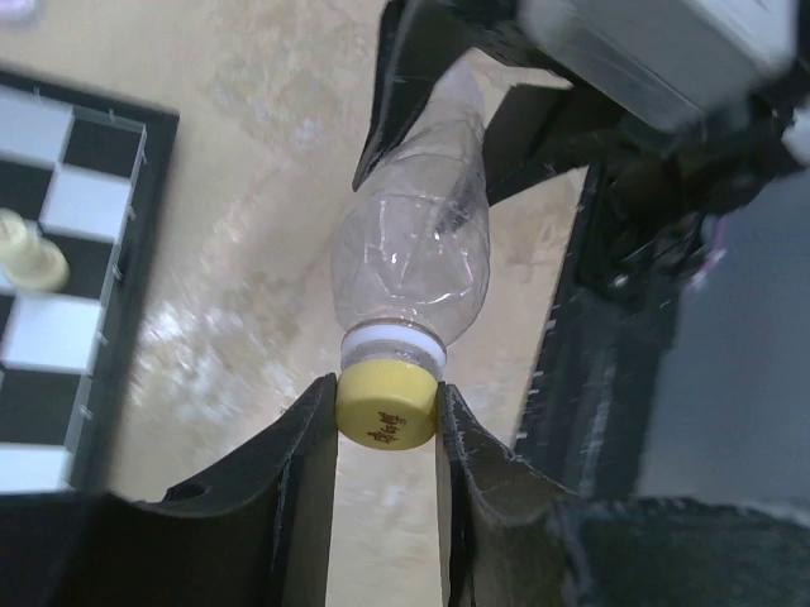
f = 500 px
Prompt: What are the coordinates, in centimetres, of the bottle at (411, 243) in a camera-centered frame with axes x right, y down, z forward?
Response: 0.0, -2.0, 15.3

